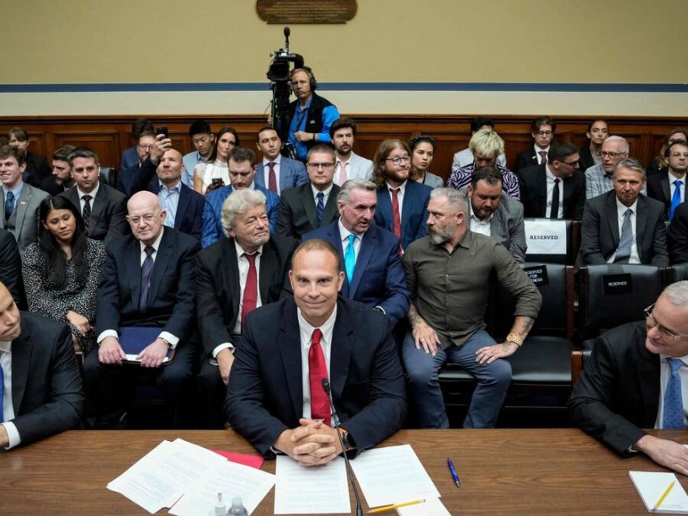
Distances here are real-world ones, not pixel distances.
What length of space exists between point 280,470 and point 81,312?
2.00 m

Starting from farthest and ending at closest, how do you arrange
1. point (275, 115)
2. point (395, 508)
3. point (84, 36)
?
1. point (84, 36)
2. point (275, 115)
3. point (395, 508)

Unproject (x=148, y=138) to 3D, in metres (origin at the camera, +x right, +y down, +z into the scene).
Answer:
(-1.79, -1.09, 5.46)

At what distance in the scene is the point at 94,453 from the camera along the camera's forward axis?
6.08 feet

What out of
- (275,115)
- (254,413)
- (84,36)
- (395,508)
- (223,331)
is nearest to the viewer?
(395,508)

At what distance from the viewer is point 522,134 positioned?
22.6 feet

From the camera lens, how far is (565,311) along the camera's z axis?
11.2ft

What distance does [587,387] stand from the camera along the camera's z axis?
2166mm

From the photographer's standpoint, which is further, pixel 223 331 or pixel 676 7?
pixel 676 7

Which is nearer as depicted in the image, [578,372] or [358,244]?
[578,372]

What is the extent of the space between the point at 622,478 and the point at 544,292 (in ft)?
5.60

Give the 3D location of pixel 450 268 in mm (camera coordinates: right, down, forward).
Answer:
(563, 54, 3225)

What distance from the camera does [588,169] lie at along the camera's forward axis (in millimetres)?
5450

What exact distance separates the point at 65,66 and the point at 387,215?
15.6ft

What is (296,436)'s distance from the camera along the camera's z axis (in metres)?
1.83

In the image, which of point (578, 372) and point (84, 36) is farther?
point (84, 36)

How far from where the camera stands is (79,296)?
11.0ft

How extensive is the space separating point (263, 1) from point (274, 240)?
4.46m

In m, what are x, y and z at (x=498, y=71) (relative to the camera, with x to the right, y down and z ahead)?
(1.76, -2.13, 6.96)

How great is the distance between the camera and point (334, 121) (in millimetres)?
5242

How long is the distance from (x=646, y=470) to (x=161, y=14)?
6712 mm

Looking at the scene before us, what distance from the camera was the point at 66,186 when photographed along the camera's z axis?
5269 mm

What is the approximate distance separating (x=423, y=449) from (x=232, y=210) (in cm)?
171
